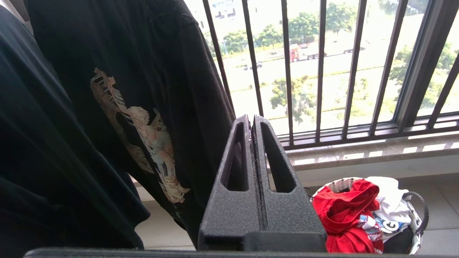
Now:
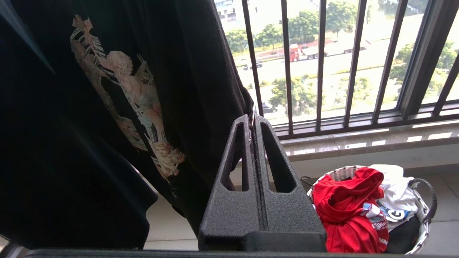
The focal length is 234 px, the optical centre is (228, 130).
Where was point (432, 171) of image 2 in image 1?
[428, 180]
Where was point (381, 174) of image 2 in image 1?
[377, 187]
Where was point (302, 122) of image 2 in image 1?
[303, 133]
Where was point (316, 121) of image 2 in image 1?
[315, 132]
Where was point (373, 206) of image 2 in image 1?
[369, 218]
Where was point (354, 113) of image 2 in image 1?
[352, 125]
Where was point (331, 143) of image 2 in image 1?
[330, 154]
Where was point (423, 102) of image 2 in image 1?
[418, 114]
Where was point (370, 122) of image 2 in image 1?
[367, 133]
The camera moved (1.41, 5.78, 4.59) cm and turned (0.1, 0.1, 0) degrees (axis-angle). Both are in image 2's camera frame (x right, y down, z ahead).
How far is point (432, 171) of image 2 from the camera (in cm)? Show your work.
Match in image 1: (428, 180)
Lens distortion: small
Without the rotation = (428, 180) rotated by (-0.1, -0.1, 0) degrees = (427, 180)
Shift in y = 180 - 171 = 9 px, too small to triangulate
Depth: about 114.7 cm
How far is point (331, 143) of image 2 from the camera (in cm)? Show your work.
Match in image 1: (330, 154)
Lens distortion: small
Without the rotation = (330, 154) rotated by (-0.1, -0.1, 0) degrees = (330, 154)
Shift in y = 154 - 143 = 11 px
Pixels from centre = 154 - 130 = 24 px
Depth = (focal length * move down - pixels from centre * move ahead) / shift = (234 * 5.78 - 24 * 4.59) / 11 = (1352.52 - 110.16) / 11 = 1242.36 / 11 = 112.9 cm
